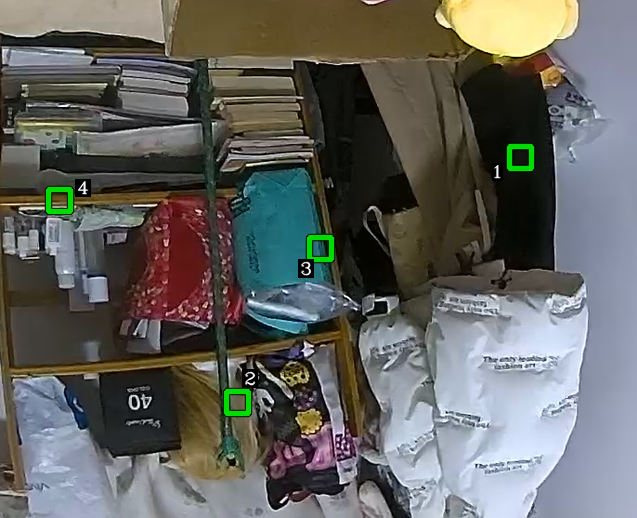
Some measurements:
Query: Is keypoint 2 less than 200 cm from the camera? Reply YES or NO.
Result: YES
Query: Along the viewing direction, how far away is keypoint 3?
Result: 116.0 cm
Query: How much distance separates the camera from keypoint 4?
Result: 99.9 cm
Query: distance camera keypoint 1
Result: 115.0 cm
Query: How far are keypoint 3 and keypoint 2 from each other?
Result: 35.5 cm
